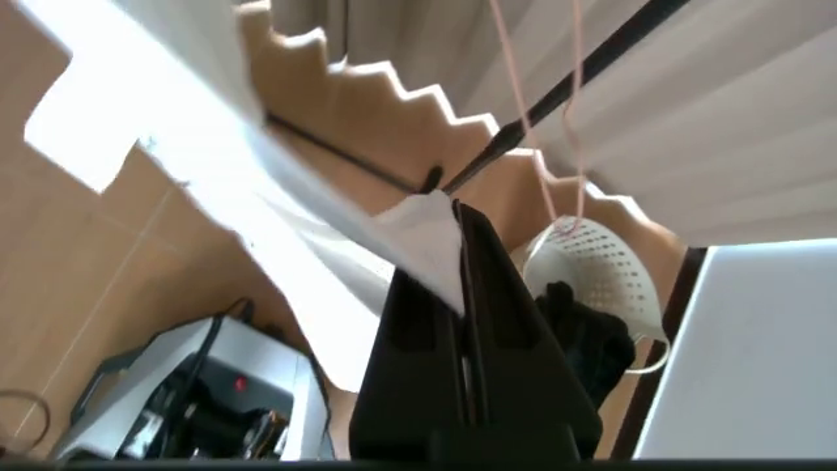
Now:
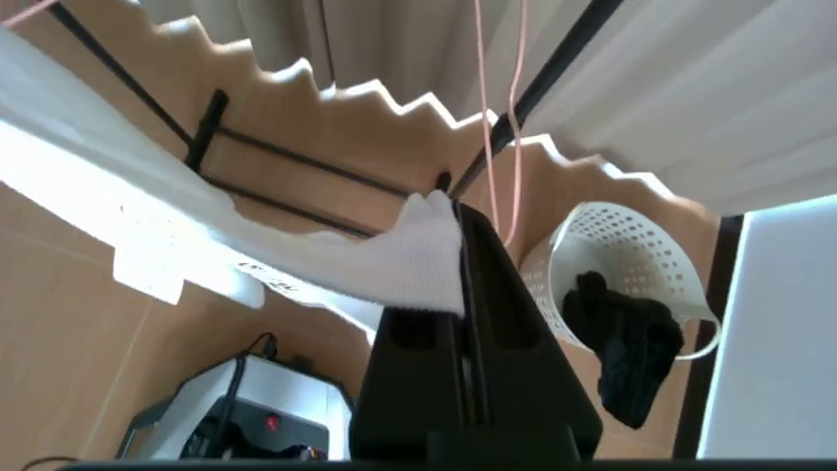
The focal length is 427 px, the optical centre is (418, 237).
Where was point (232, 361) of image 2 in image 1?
[207, 320]
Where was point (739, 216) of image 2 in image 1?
[704, 249]
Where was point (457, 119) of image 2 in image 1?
[457, 116]
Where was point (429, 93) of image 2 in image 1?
[436, 85]
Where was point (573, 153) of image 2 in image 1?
[560, 171]
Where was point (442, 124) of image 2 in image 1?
[442, 118]
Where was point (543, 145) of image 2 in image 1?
[533, 159]
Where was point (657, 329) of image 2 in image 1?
[613, 342]
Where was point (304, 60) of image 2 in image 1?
[319, 30]
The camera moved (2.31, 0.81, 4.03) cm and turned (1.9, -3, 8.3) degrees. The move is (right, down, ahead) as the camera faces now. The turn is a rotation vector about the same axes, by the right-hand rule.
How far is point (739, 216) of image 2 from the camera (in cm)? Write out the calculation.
Same point in image 1: (704, 249)
Lens distortion: small
With the camera's turn undone = (704, 249) rotated by (-1.9, 3, -8.3) degrees = (737, 219)
Shift in y = 219 - 216 = 3 px, too small to triangulate
Estimated depth: about 139.7 cm
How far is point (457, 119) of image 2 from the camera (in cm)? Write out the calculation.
Same point in image 1: (457, 116)
Lens distortion: small
With the camera's turn undone = (457, 116) rotated by (-1.9, 3, -8.3) degrees = (462, 125)
Shift in y = 125 - 119 = 6 px, too small to triangulate
Estimated depth: about 135.9 cm
